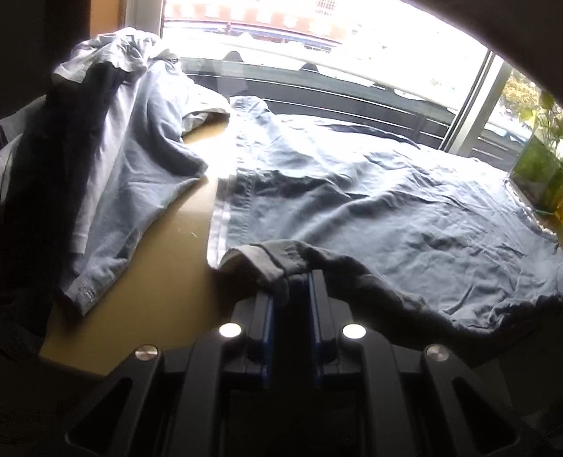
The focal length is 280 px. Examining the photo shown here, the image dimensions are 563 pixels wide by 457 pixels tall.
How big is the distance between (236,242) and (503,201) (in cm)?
50.8

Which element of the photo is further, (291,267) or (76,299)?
(76,299)

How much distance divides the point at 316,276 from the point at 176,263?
131mm

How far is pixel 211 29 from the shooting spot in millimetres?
485

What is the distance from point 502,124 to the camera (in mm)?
732

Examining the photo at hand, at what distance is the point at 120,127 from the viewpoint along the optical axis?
0.212 metres

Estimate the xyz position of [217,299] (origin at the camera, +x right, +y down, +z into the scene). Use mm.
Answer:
(-46, 52, 189)

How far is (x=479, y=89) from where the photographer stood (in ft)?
1.683

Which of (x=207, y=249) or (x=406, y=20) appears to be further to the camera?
(x=406, y=20)

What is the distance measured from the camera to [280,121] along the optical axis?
395 mm

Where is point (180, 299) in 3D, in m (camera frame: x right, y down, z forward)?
(-0.072, 0.051, 0.183)

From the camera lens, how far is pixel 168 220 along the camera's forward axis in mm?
228

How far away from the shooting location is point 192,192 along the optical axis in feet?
0.844

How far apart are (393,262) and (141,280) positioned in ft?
0.720

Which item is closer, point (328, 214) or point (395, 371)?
point (395, 371)

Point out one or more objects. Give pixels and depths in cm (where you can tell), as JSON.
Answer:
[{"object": "tan table", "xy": [176, 274], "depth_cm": 19.5}, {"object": "light blue T-shirt", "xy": [382, 207], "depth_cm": 29.6}, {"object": "window", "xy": [292, 16]}]

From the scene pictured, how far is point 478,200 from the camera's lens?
37.5cm

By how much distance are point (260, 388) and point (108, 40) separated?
38.7 centimetres
